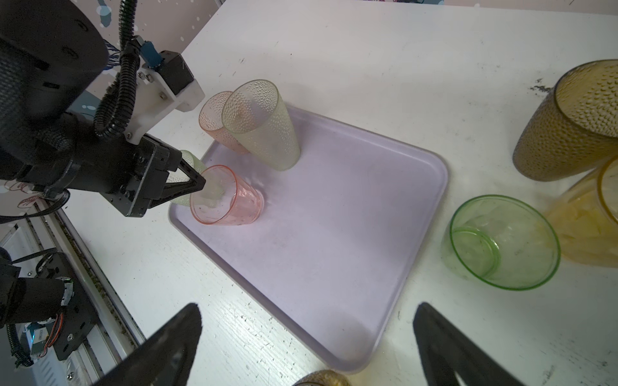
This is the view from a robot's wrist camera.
Q1. Say left or right: where is the gripper relative to the tray at (334, 217) in the picture?
A1. left

Q2. For the tray at (334, 217), the stationary target, which direction must the bright green tumbler be moved horizontally in the image?
A2. left

